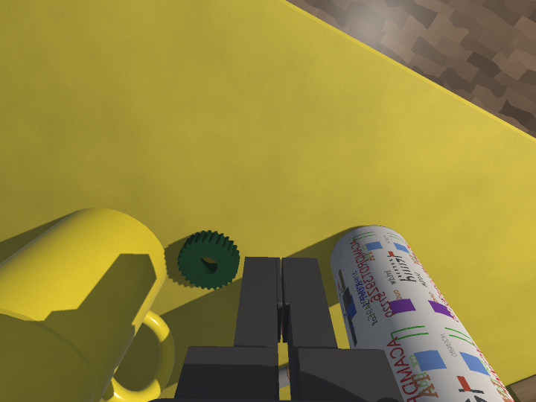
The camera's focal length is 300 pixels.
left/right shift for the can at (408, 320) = Right by 54 mm.
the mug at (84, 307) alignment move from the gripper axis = Left by 92 mm; down by 32 mm.
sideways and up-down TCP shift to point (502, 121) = Right by 128 mm; up by 43 mm.
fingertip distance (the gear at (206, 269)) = 111 mm.
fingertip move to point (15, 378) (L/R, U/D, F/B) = Left by 149 mm; down by 90 mm; forward by 19 mm.
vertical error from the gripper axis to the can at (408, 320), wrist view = Down by 24 mm.
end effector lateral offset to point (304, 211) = Right by 19 mm.
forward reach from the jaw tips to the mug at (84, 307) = 15 mm.
